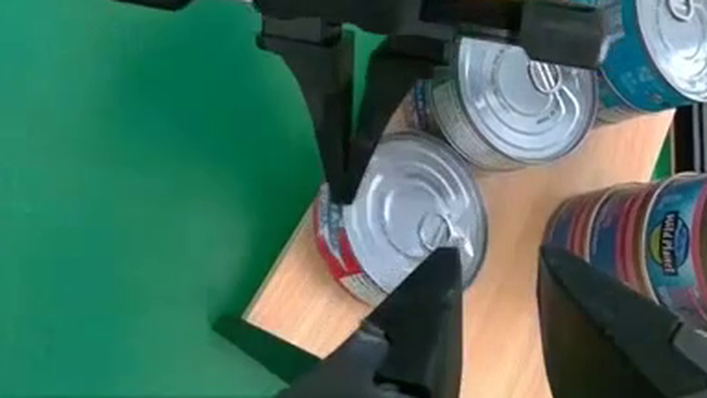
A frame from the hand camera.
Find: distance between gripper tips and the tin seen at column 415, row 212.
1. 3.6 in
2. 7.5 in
2
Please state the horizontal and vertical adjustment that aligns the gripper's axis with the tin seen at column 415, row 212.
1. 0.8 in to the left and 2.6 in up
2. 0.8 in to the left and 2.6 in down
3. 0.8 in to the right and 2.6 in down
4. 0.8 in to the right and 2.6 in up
2
